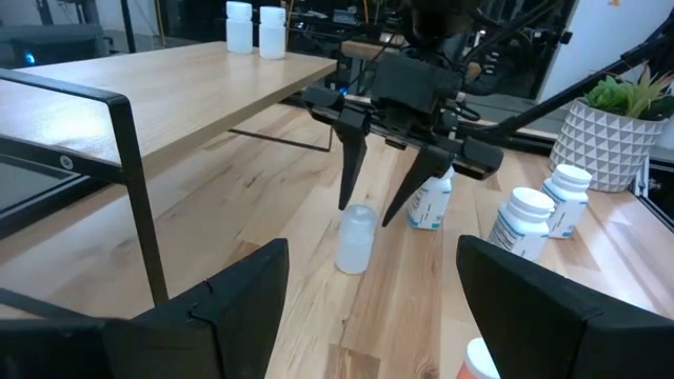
Passing an item from the spot of the pale translucent bottle at <359, 216> to the spot of the planter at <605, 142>, which image direction does it move: left or right? Answer: Right.
If the image were rotated by 180 degrees, would the planter lie to the right or left of the pale translucent bottle at <359, 216>? Answer: Left.
Dragging both straight at the camera, does the pale translucent bottle at <359, 216> reach it after the planter? Answer: No.
Would a depth camera at this viewpoint give the planter a lesser depth reading than the pale translucent bottle at <359, 216>? Answer: No.
With y measured upward from the image's bottom edge, is the y of the planter less than the y of the pale translucent bottle at <359, 216>? Answer: No.
